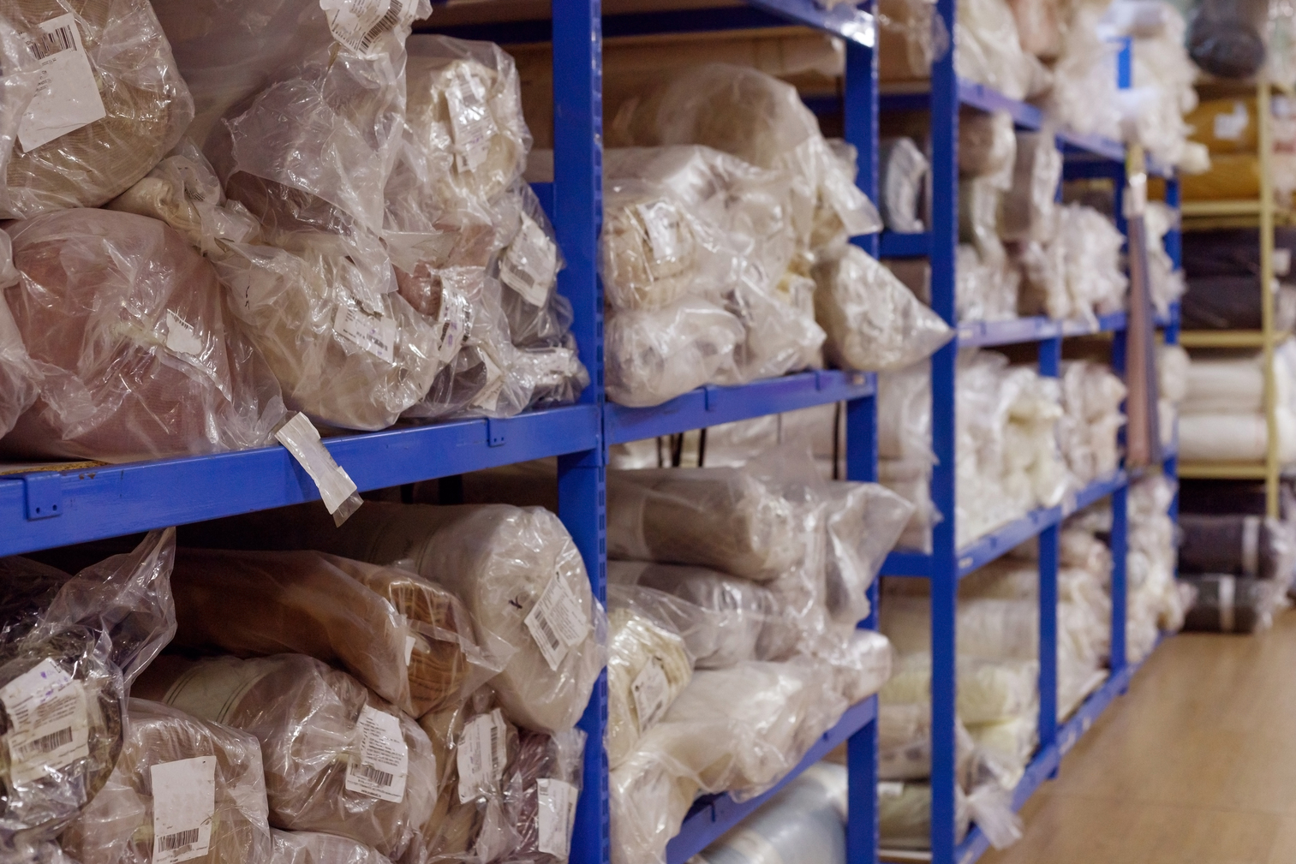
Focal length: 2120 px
Seen from the camera, of the surface at column 694, row 107 and the paper tag taped to plastic @ column 60, row 85 the further one is the surface at column 694, row 107.
In the real scene, the barcode label @ column 380, row 758 and the paper tag taped to plastic @ column 60, row 85 are separated by 112 cm, point to point.
From where the picture was taken, the barcode label @ column 380, row 758 is about 321 cm away.
The surface at column 414, row 200 sits 334 cm from the camera.
The distance from the surface at column 694, row 107 to the surface at column 181, row 235 is 205 cm.
The camera's distance to the surface at column 249, row 306 comes out to 299 cm.
Measured from the camera, the surface at column 181, row 235 is 292 cm away.
